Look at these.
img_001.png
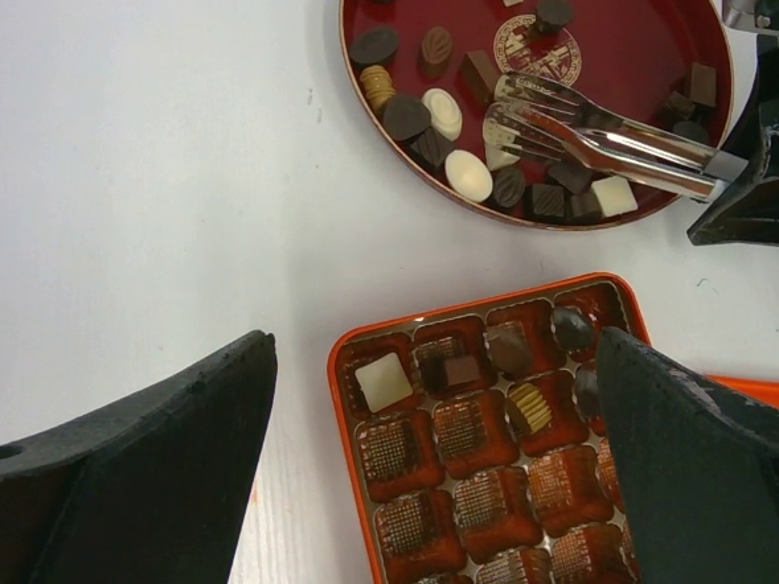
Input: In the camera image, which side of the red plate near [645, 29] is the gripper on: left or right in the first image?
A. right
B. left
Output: B. left
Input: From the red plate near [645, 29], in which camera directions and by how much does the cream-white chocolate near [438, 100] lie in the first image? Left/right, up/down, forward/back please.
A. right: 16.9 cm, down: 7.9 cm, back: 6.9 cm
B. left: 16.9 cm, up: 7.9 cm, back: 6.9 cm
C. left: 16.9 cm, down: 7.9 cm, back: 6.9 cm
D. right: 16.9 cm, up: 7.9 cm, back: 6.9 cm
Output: C. left: 16.9 cm, down: 7.9 cm, back: 6.9 cm
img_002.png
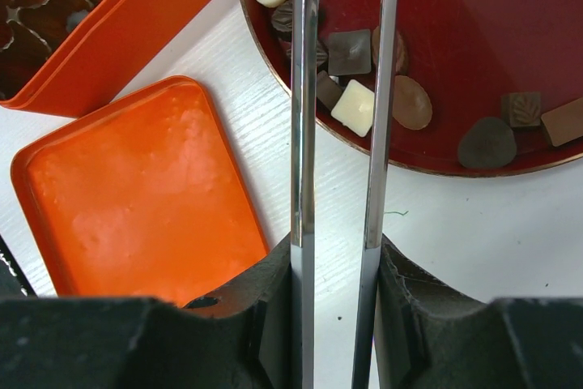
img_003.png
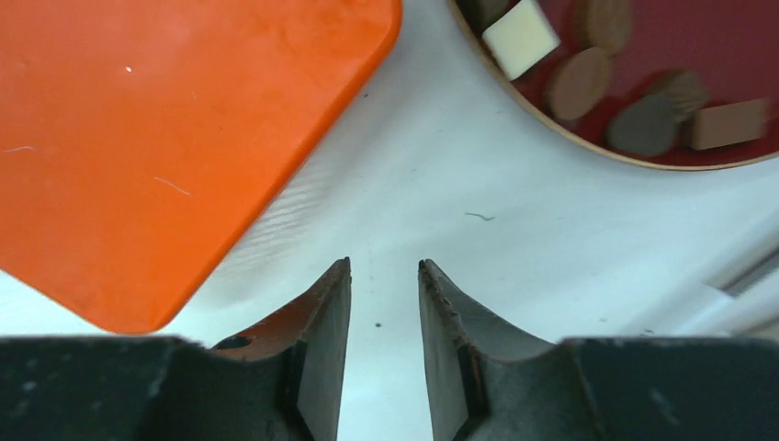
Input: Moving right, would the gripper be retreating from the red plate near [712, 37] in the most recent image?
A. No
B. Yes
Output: A. No
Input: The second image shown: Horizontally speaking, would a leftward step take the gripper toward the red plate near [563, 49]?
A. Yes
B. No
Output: B. No
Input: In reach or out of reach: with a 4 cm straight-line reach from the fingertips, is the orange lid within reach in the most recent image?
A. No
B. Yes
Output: A. No
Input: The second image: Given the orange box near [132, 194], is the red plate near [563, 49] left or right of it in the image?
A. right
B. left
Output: A. right
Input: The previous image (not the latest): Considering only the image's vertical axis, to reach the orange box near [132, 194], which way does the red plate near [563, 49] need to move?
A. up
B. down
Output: B. down
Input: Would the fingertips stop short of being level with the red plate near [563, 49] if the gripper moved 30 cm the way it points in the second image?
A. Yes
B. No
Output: B. No
